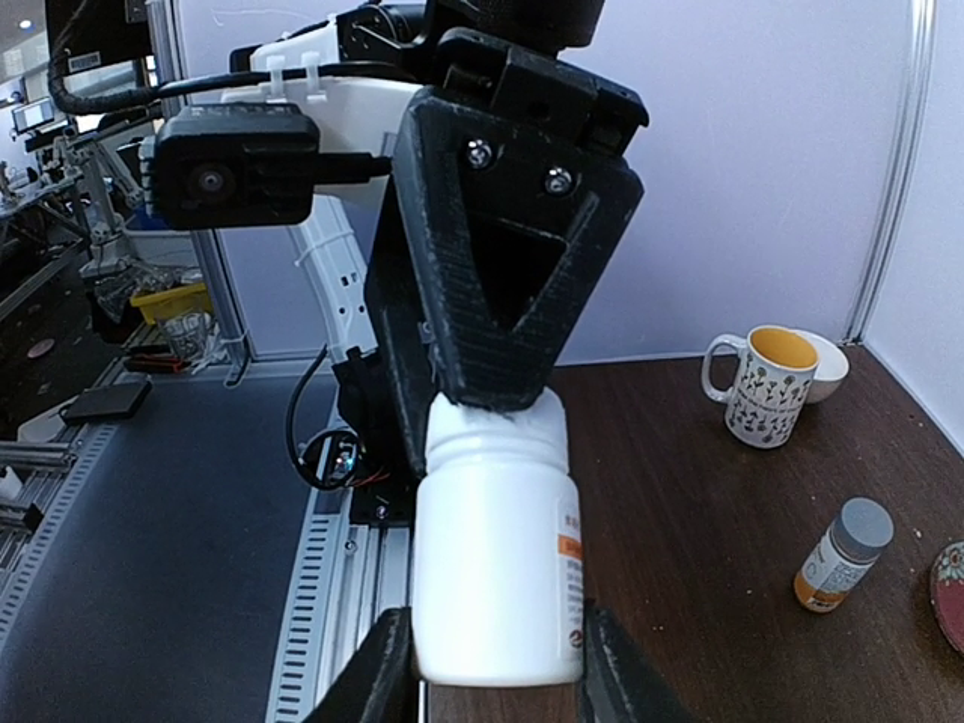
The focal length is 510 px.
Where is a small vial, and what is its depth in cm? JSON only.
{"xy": [859, 535], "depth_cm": 30.7}
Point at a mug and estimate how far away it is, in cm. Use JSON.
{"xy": [764, 399], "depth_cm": 49.7}
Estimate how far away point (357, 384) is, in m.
0.443
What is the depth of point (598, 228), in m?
0.116
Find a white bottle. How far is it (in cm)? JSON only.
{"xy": [497, 595], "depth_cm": 7.5}
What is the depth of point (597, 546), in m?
0.451
